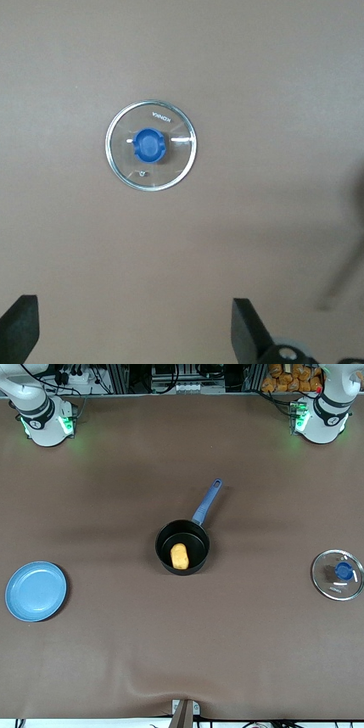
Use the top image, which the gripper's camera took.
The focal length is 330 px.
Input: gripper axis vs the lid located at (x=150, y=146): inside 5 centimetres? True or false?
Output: False.
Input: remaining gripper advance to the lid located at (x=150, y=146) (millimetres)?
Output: 423 millimetres.
